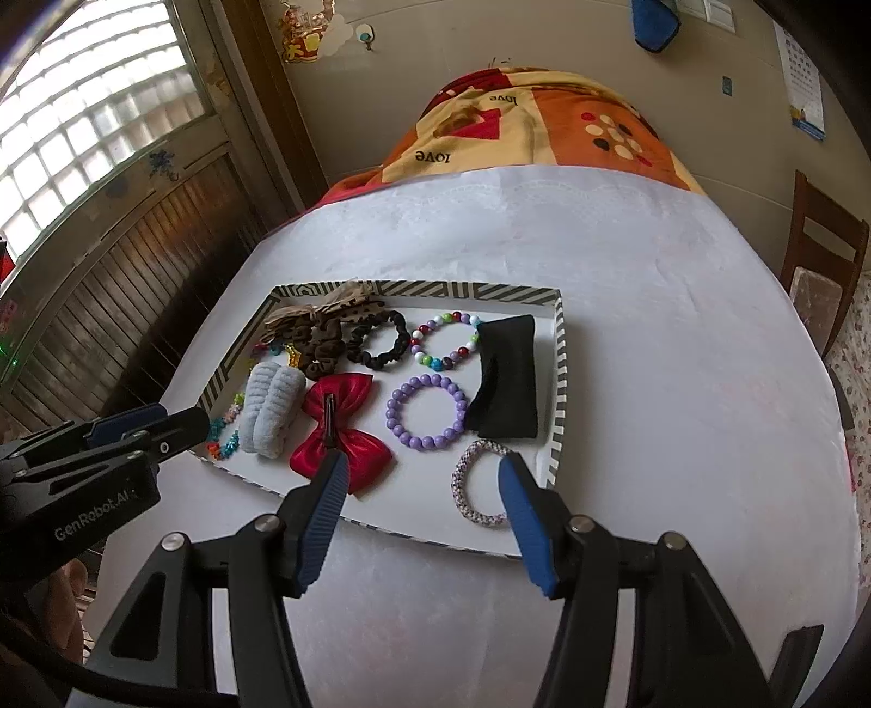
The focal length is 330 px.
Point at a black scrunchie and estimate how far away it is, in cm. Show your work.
Pixel: (355, 345)
Opposite edges: (348, 358), (405, 324)
Span in pixels = √((405 − 348)² + (358 − 324)²) = 66 px
Physical span ≈ 6.4 cm
Depth = focal length × physical span ÷ span in pixels = 330 × 6.4 ÷ 66 = 32.0 cm
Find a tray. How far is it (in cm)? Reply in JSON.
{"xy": [409, 502], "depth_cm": 22.7}
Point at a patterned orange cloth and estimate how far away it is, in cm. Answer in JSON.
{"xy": [494, 116], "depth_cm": 45.7}
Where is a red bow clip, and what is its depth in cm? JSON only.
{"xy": [337, 394], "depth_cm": 27.9}
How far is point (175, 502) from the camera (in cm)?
25.9
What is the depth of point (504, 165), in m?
0.385
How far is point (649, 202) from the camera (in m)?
0.327
